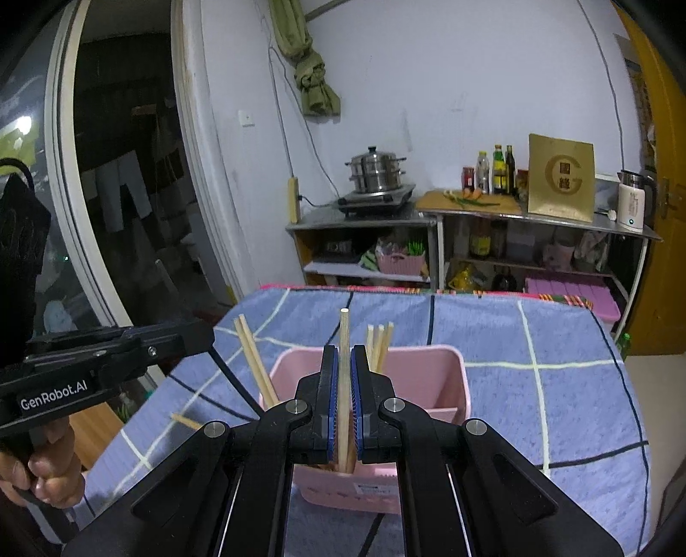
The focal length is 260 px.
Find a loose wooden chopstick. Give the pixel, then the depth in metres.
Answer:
(186, 421), 0.310 metres

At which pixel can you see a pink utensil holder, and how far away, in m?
[433, 372], 0.202 m

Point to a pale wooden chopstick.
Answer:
(344, 338)

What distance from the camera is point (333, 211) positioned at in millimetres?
1344

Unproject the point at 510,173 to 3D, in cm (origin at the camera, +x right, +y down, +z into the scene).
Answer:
(84.5, -57.3, 103.1)

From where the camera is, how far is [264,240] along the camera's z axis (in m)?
1.205

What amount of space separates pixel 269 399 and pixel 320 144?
1.614m

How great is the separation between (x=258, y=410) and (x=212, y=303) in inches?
87.55

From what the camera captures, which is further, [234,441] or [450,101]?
[450,101]

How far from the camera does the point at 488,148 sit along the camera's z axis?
106.5cm

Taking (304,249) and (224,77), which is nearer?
(224,77)

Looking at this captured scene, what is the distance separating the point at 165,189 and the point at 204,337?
3.273 m

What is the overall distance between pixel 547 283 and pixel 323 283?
1267mm

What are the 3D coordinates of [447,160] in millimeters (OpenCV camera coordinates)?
(568, -682, 1210)

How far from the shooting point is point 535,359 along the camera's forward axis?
29.5 cm

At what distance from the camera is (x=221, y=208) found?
3.382ft

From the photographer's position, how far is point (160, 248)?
8.752ft

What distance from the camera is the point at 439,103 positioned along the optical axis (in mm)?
1065

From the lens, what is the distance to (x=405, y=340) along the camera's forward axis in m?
0.399

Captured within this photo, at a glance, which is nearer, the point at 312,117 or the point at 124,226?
the point at 312,117
